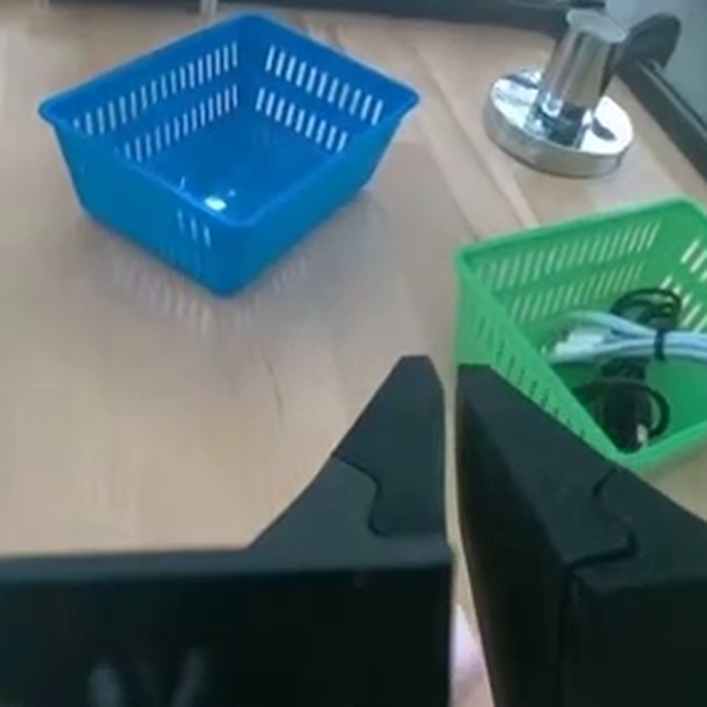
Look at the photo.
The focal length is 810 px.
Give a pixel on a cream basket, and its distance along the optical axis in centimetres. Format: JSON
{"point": null, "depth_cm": null}

Locate a blue bin with one point. Format: JSON
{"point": [227, 135]}

